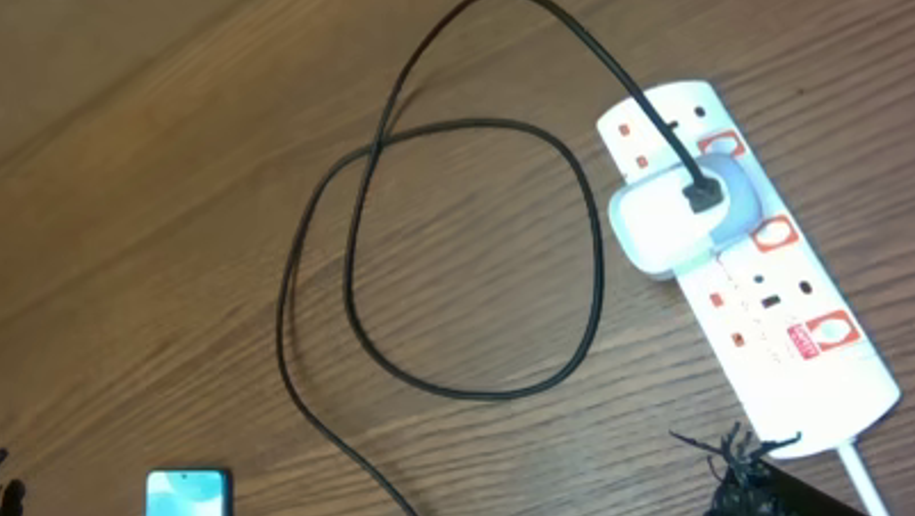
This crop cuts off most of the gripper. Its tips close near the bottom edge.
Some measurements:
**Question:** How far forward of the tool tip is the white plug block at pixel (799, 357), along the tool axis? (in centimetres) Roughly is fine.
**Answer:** 23

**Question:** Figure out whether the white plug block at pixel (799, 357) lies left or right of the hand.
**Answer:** right

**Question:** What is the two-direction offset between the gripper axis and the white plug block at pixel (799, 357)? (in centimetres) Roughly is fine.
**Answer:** right: 21, down: 14

